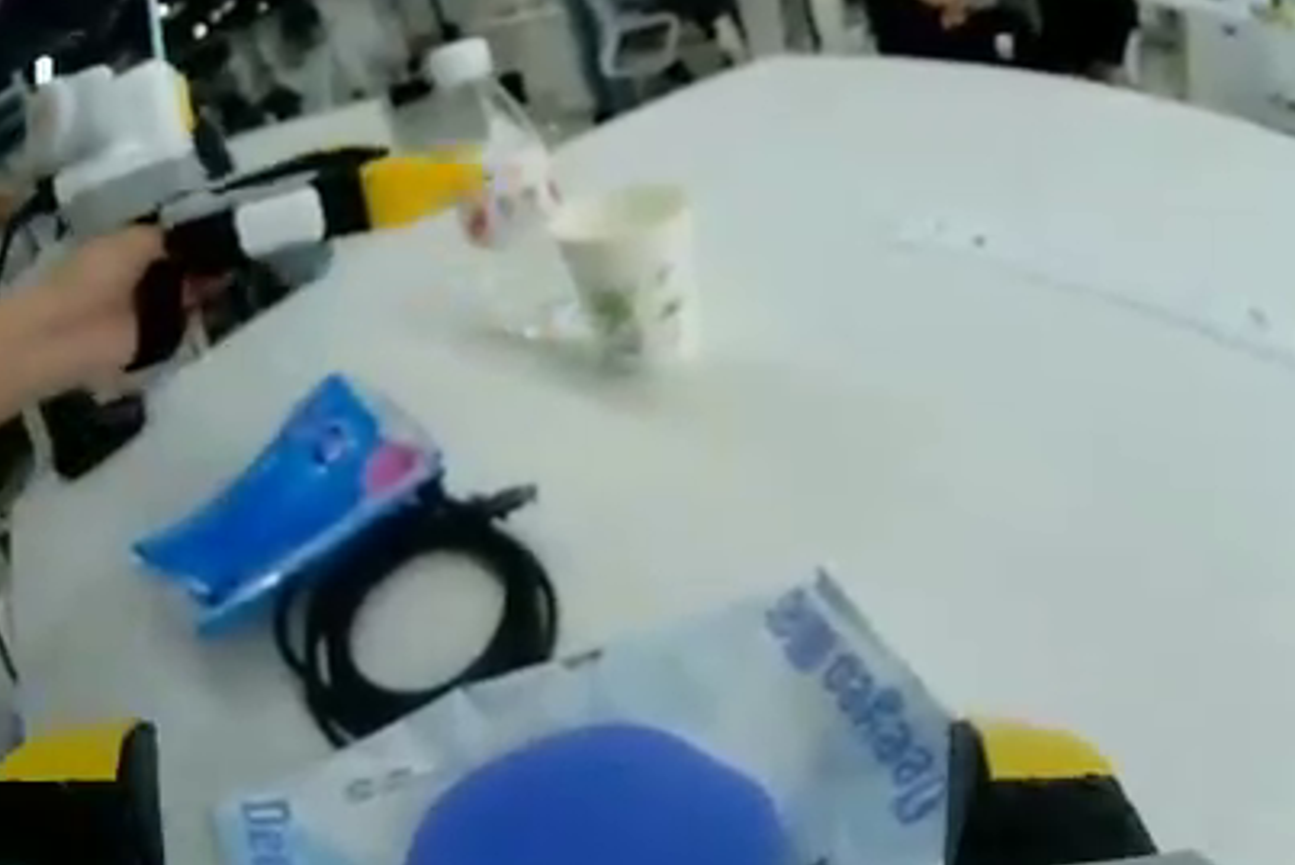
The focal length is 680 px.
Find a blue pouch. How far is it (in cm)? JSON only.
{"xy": [351, 461], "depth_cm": 30.5}
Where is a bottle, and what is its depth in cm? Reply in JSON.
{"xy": [473, 123], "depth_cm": 33.2}
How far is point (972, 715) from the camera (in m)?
0.161
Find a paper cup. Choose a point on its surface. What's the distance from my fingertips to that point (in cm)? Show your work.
Where the fingertips would meet: at (603, 713), depth ≈ 12.8 cm
Paper cup: at (631, 252), depth ≈ 29.9 cm
Ahead = object depth - fingertip depth = 29.9 - 12.8 = 17.1 cm
Right of the fingertips ≈ 2.7 cm
Down from the fingertips ≈ -13.8 cm
Total distance = sqrt(ahead^2 + right^2 + down^2) = sqrt(17.1^2 + 2.7^2 + (-13.8)^2) = 22.1 cm
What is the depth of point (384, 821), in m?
0.181
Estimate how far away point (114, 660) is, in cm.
28.2
